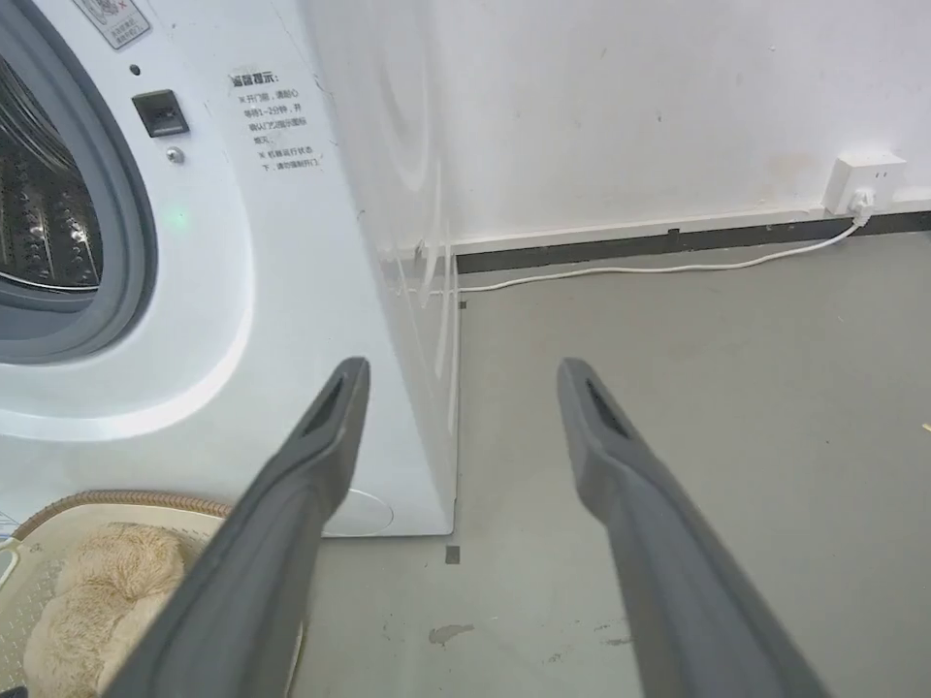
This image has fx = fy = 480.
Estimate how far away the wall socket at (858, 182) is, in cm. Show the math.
Real size ≈ 11.3 cm
Endpoints: (828, 185), (902, 180)
Size in the image = √((902 − 828)² + (185 − 180)²) = 74 px
Depth = focal length × real size ÷ size in the image = 480 × 11.3 ÷ 74 = 73.3 cm
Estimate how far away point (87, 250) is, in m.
0.427
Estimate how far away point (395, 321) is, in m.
0.317
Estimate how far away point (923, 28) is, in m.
0.621
